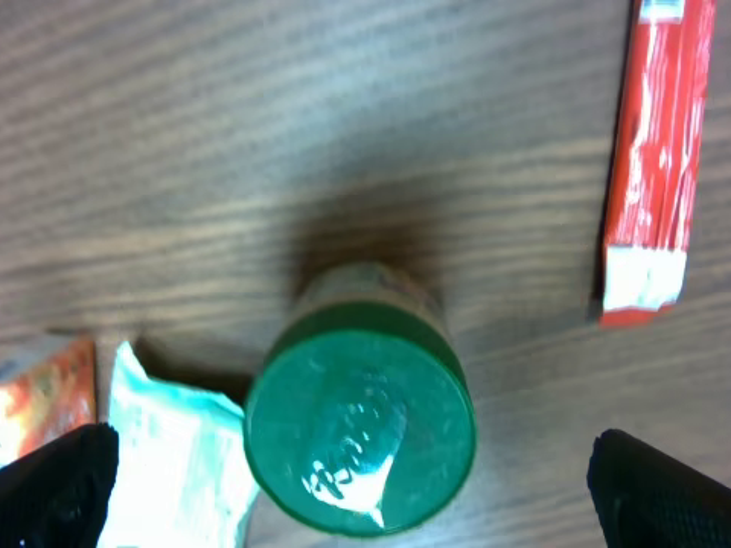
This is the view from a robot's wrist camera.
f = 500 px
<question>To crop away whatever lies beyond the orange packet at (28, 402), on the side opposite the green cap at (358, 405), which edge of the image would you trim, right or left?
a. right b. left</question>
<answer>b.</answer>
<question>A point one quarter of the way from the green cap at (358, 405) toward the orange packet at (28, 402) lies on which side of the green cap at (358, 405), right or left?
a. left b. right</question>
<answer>a.</answer>
